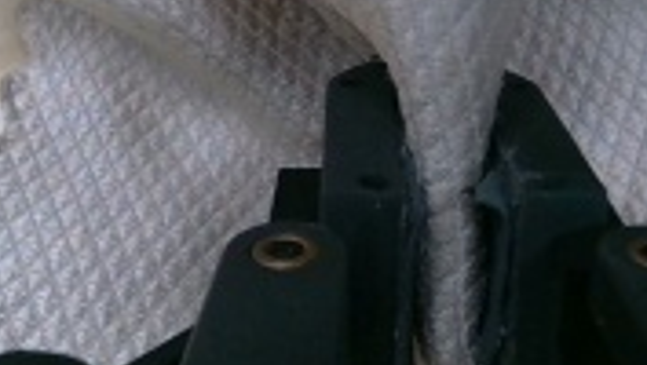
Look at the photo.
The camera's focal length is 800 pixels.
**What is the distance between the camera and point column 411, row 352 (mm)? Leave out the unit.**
85

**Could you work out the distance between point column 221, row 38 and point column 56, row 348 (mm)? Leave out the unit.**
41

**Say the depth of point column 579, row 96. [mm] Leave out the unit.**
98

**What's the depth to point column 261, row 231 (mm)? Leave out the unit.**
74

